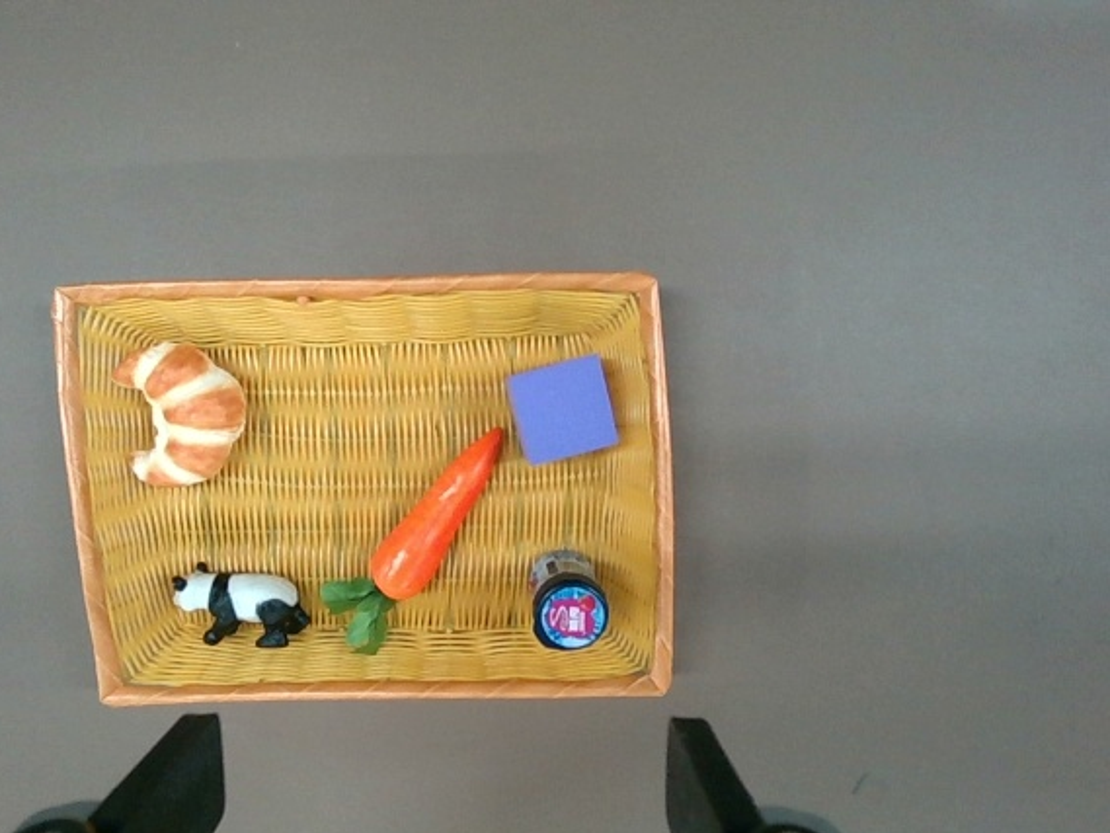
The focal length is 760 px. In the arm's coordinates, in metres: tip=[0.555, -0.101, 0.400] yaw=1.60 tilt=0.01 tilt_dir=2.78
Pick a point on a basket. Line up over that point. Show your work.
Basket: at (371, 379)
Spot straight below the gripper: (477, 519)
Gap right in the picture ≈ -0.074 m
Gap up in the picture ≈ 0.103 m
Picture right, in the arm's axes = (cos(yaw), sin(yaw)) = (cos(1.60), sin(1.60)) = (-0.029, 1.000)
Picture up, in the arm's axes = (-sin(yaw), cos(yaw)) = (-1.000, -0.029)
Move = gap right * picture right + gap up * picture up = -0.074 * (-0.029, 1.000) + 0.103 * (-1.000, -0.029) = (-0.101, -0.077) m
Target = tip + move = (0.555, -0.101) + (-0.101, -0.077) = (0.454, -0.178) m
Length of the move = sqrt((-0.101)^2 + (-0.077)^2) = 0.127 m
Lined up to begin with (within 0.02 m)? 0.127 >= 0.02, so no
